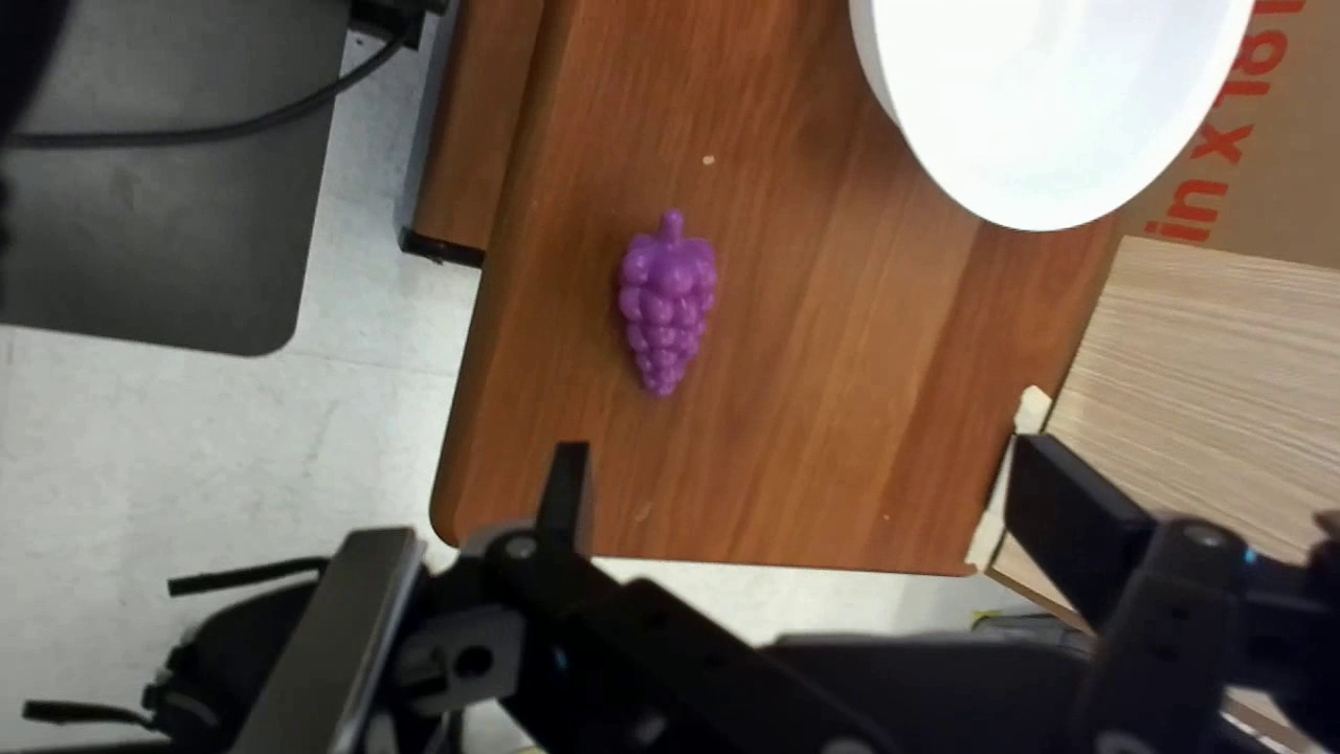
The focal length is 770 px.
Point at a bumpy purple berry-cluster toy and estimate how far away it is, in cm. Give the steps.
Location: (669, 298)
Edge pixels: (617, 304), (713, 304)
Size in pixels = 713 - 617 = 96 px
Real size ≈ 4.0 cm
Depth = focal length * real size / size in pixels = 770 * 4.0 / 96 = 32.1 cm
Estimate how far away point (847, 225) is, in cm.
37.9
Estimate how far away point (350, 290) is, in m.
0.975
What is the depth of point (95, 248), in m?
0.292
